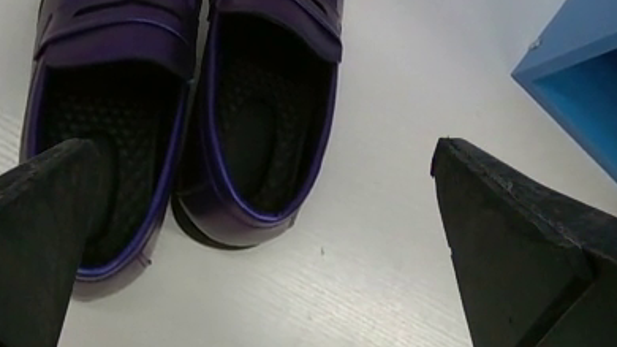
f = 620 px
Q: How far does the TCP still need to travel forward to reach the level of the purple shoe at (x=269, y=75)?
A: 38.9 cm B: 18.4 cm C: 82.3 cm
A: B
